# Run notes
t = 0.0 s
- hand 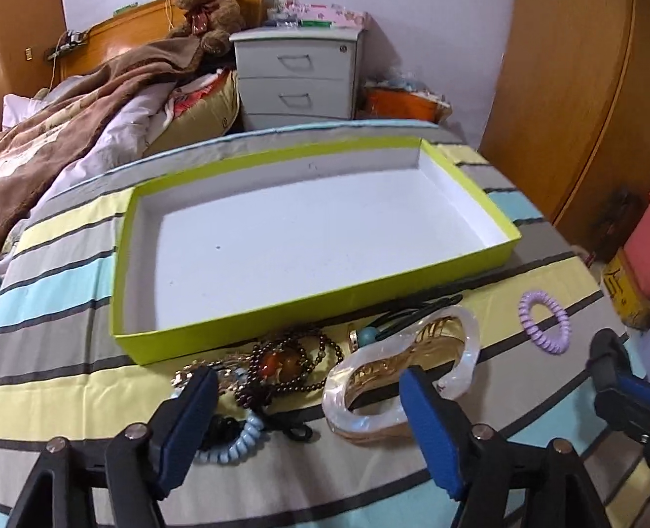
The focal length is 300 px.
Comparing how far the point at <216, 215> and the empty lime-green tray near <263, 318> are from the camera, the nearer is the empty lime-green tray near <263, 318>.
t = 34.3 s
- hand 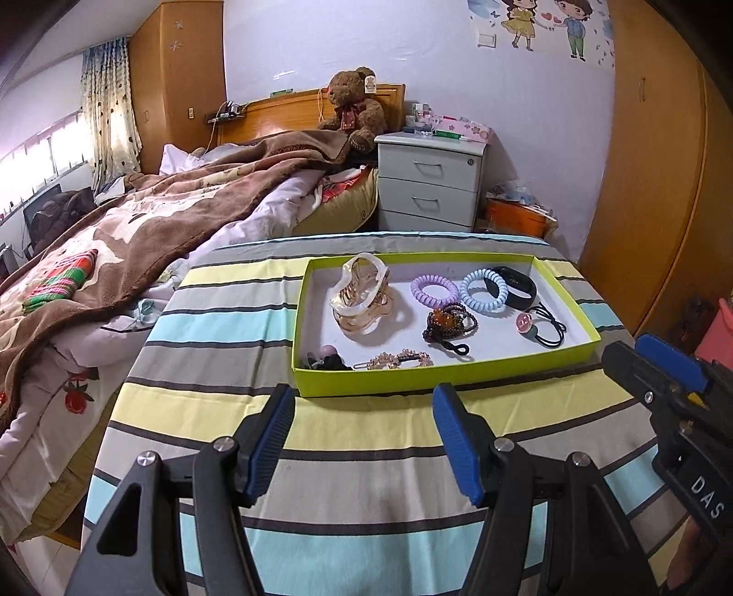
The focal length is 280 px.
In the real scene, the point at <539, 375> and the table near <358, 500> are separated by 18.1 centimeters, point to point.
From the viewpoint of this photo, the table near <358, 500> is 14.6 centimeters away.
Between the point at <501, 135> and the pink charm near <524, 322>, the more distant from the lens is the point at <501, 135>.
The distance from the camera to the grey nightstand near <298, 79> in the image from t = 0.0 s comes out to 83.7 centimeters.
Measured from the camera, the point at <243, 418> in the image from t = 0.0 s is 13.4 centimeters away.
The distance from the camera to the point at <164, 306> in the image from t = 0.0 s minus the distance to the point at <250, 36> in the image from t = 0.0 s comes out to -55.4 centimeters.
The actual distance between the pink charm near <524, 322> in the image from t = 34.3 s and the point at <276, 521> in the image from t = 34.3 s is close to 26.2 centimeters.
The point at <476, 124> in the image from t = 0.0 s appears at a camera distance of 122.0 centimeters.
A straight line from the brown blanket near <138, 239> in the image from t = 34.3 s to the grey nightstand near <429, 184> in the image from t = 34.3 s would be 95.4 centimeters long.
